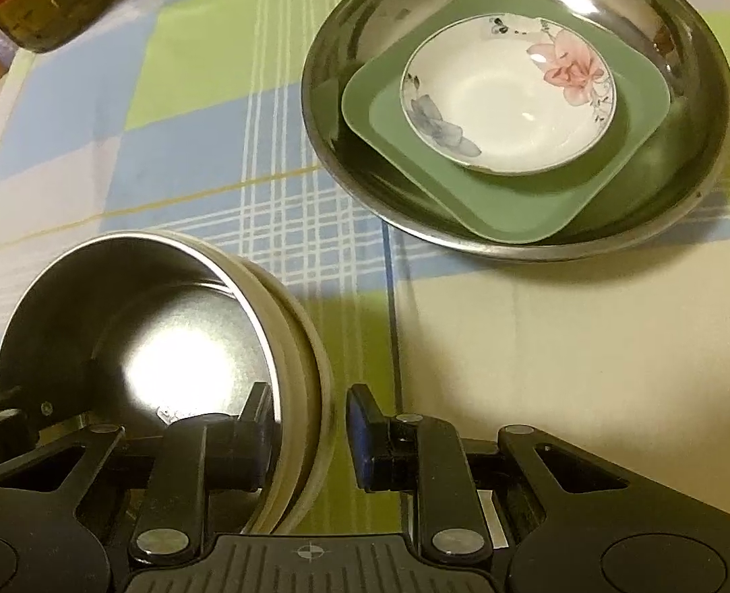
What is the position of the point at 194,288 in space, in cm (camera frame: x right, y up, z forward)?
(-5.8, 0.3, 16.6)

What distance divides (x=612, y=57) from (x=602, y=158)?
6.6cm

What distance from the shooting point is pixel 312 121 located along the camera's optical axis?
22.5cm

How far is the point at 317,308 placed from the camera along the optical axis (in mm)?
236

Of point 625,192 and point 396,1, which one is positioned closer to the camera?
point 625,192

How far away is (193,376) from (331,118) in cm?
13.9

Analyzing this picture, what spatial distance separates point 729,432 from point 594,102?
160 millimetres

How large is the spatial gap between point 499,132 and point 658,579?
0.704 ft

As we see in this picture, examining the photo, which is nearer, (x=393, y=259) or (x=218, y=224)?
(x=393, y=259)

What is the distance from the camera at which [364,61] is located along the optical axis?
25.2 cm

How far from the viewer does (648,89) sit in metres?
0.21

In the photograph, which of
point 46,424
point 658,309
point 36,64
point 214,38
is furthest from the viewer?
point 36,64

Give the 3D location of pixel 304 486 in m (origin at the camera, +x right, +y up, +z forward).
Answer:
(-0.015, -0.050, 0.126)

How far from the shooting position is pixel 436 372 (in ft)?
0.68

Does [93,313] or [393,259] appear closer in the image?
[93,313]

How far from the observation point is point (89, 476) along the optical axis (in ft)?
0.22

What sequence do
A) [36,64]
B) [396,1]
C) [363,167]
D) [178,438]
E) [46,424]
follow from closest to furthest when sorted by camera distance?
[178,438]
[46,424]
[363,167]
[396,1]
[36,64]

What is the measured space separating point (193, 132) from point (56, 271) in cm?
19.0

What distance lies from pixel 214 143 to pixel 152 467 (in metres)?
0.25

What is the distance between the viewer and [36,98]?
0.38 meters

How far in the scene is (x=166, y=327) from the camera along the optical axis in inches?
6.59

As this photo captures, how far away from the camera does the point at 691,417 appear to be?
170mm

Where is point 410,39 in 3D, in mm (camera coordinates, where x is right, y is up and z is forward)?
(28, 141, 253)
